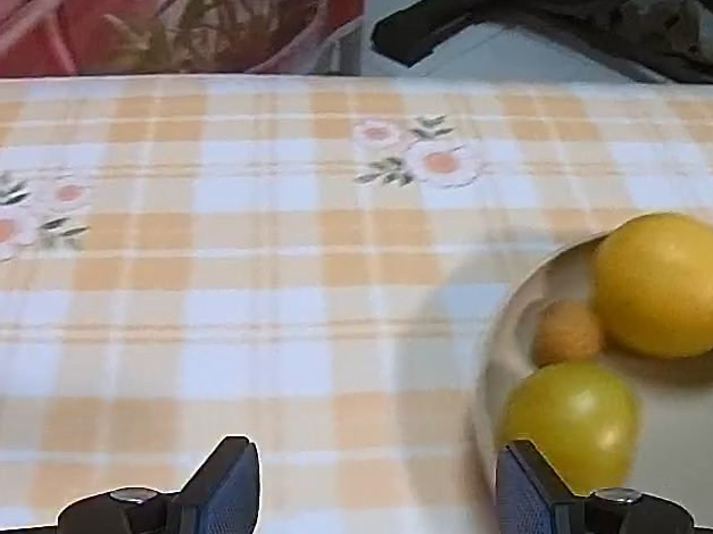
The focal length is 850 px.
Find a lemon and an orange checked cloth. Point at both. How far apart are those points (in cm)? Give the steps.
Lemon: at (671, 284), depth ≈ 29.3 cm
Orange checked cloth: at (14, 300), depth ≈ 33.1 cm
Offset across the image ≈ 25.6 cm
Depth offset = 33.1 - 29.3 = 3.8 cm
Total distance = sqrt(offset across the image^2 + depth offset^2) = sqrt(25.6^2 + 3.8^2) = 25.9 cm
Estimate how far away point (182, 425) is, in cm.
29.5
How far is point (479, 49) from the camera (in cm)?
146.4
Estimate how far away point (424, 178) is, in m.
0.41
